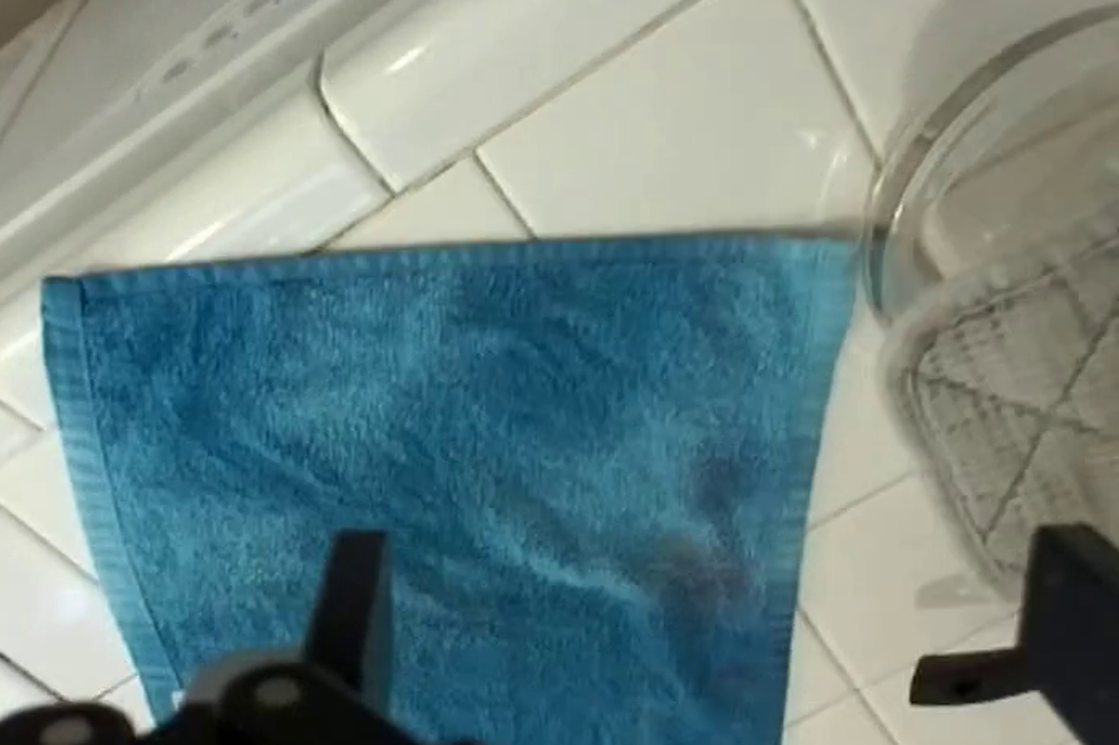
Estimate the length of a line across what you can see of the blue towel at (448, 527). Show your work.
Actual span ≈ 28.6 cm
Endpoints: (90, 544), (807, 512)
Span in the image = √((807 − 90)² + (544 − 512)²) = 718 px
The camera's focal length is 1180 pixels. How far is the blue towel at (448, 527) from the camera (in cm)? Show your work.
Distance from the camera = focal length × actual span ÷ span in the image = 1180 × 28.6 ÷ 718 = 47.0 cm
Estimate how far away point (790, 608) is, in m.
0.52
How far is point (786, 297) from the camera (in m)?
0.43
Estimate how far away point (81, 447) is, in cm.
42.7
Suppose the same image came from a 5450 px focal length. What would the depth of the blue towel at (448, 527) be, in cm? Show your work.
Distance from the camera = focal length × actual span ÷ span in the image = 5450 × 28.6 ÷ 718 = 217.1 cm
